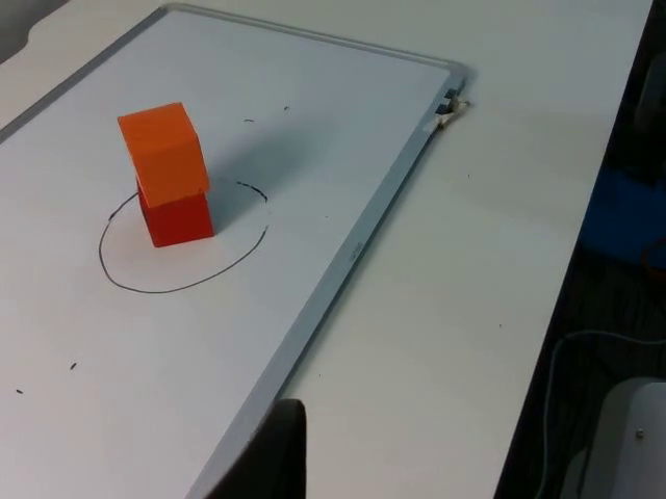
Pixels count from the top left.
### How far does the orange cube at pixel (x=160, y=135) extend at its longest, in metres? Just the number.
0.069

### Please check if the orange cube at pixel (x=160, y=135)'s width goes beyond 0.083 meters. Answer yes or no.
no

### Estimate depth: the orange cube at pixel (x=160, y=135). Use metres. Just the number.
0.461

